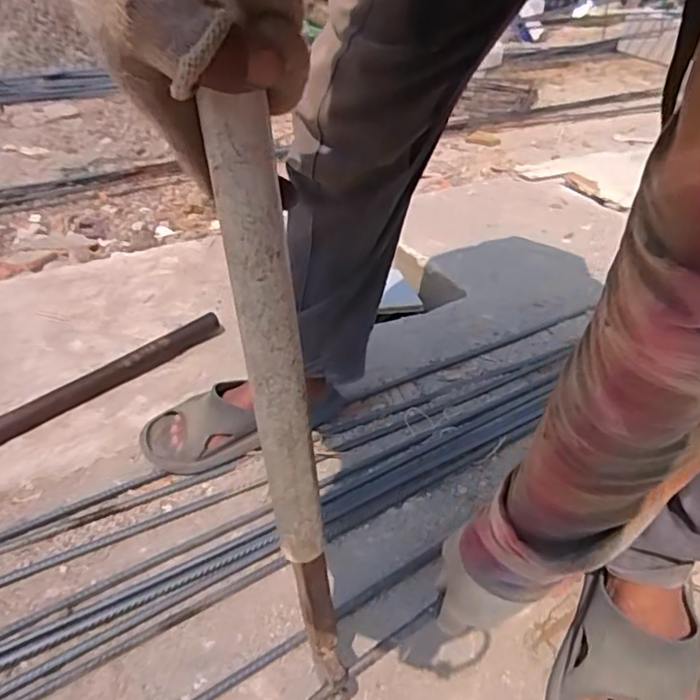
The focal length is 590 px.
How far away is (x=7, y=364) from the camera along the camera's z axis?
2.747 ft

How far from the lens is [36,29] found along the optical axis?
94.07 inches

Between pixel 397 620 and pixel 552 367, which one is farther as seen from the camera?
pixel 552 367

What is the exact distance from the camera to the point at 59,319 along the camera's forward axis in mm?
929

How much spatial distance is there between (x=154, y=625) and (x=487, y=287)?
776 mm

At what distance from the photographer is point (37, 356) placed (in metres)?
0.857

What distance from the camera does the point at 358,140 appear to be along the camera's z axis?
54.1 centimetres

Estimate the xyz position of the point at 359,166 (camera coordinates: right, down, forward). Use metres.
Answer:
(0.009, -0.166, 0.562)

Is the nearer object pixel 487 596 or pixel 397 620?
pixel 487 596

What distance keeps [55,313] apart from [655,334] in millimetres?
919

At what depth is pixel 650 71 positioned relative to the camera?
97.54 inches

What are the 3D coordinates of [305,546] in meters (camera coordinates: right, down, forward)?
(-0.029, 0.128, 0.372)

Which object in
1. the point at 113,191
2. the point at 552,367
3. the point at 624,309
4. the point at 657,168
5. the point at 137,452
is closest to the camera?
the point at 657,168

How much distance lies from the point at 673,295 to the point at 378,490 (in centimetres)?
50.2

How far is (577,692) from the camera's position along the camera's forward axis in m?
0.466

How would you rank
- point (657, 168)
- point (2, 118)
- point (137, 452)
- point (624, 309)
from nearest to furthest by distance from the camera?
point (657, 168) < point (624, 309) < point (137, 452) < point (2, 118)

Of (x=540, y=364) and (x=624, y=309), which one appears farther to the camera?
(x=540, y=364)

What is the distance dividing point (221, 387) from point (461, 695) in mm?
437

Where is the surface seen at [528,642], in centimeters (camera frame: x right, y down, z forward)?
(16.5, 27.3, 52.9)

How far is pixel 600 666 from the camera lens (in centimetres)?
47.2

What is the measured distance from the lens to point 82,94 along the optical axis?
2035 mm

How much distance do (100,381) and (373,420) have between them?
370 mm

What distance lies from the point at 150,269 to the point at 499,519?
2.894ft
